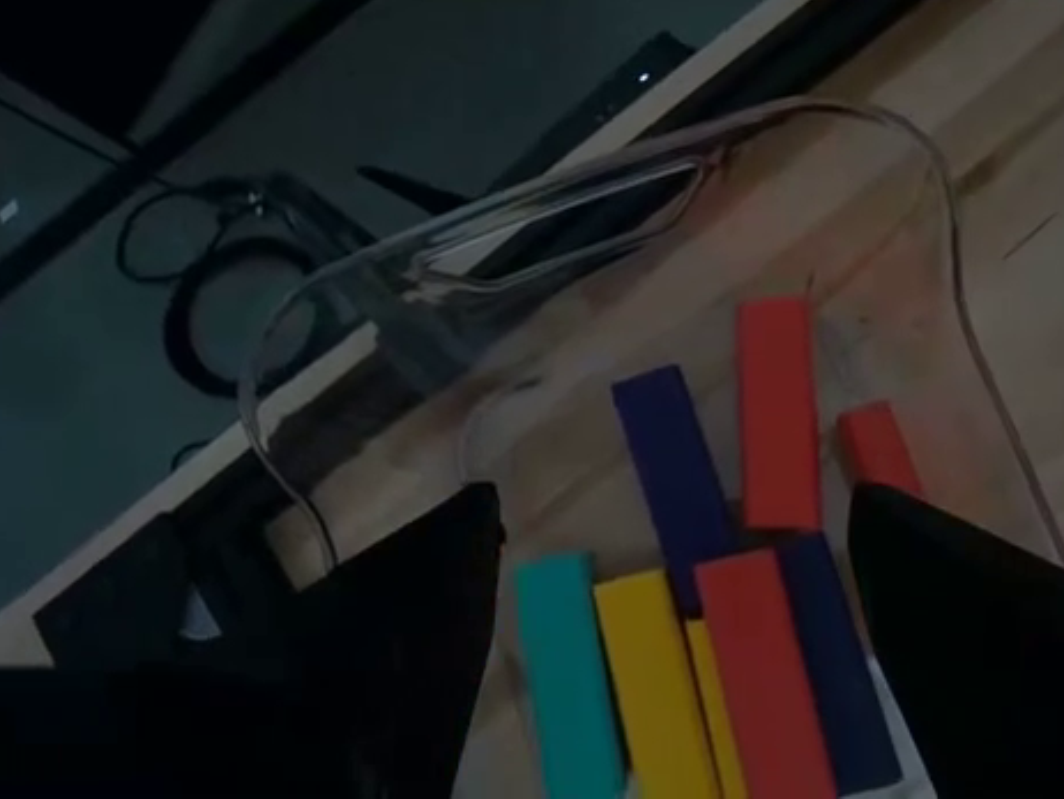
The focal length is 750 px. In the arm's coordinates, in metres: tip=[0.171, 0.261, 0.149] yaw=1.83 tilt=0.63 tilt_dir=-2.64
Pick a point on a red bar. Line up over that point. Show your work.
Red bar: at (777, 358)
Spot straight below the gripper: (724, 555)
Gap right in the picture ≈ 0.019 m
Gap up in the picture ≈ 0.063 m
Picture right, in the arm's axes = (cos(yaw), sin(yaw)) = (cos(1.83), sin(1.83)) = (-0.256, 0.967)
Picture up, in the arm's axes = (-sin(yaw), cos(yaw)) = (-0.967, -0.256)
Move = gap right * picture right + gap up * picture up = 0.019 * (-0.256, 0.967) + 0.063 * (-0.967, -0.256) = (-0.066, 0.002) m
Goal = tip + move = (0.171, 0.261) + (-0.066, 0.002) = (0.105, 0.263) m
Length of the move = sqrt((-0.066)^2 + 0.002^2) = 0.066 m
Lined up to begin with (within 0.02 m)? 0.066 >= 0.02, so no
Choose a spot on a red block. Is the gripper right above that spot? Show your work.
Red block: at (740, 581)
Spot straight below the gripper: (724, 555)
Gap right in the picture ≈ 0.004 m
Gap up in the picture ≈ -0.007 m
Picture right, in the arm's axes = (cos(yaw), sin(yaw)) = (cos(1.83), sin(1.83)) = (-0.256, 0.967)
Picture up, in the arm's axes = (-sin(yaw), cos(yaw)) = (-0.967, -0.256)
Move = gap right * picture right + gap up * picture up = 0.004 * (-0.256, 0.967) + (-0.007) * (-0.967, -0.256) = (0.006, 0.006) m
Goal = tip + move = (0.171, 0.261) + (0.006, 0.006) = (0.177, 0.267) m
Length of the move = sqrt(0.006^2 + 0.006^2) = 0.008 m
Lined up (within 0.02 m)? 0.008 < 0.02, so yes
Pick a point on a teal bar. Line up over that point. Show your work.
Teal bar: at (581, 756)
Spot straight below the gripper: (724, 555)
Gap right in the picture ≈ -0.047 m
Gap up in the picture ≈ -0.060 m
Picture right, in the arm's axes = (cos(yaw), sin(yaw)) = (cos(1.83), sin(1.83)) = (-0.256, 0.967)
Picture up, in the arm's axes = (-sin(yaw), cos(yaw)) = (-0.967, -0.256)
Move = gap right * picture right + gap up * picture up = -0.047 * (-0.256, 0.967) + (-0.060) * (-0.967, -0.256) = (0.070, -0.030) m
Goal = tip + move = (0.171, 0.261) + (0.070, -0.030) = (0.241, 0.231) m
Length of the move = sqrt(0.070^2 + (-0.030)^2) = 0.076 m
Lined up to begin with (within 0.02 m)? 0.076 >= 0.02, so no
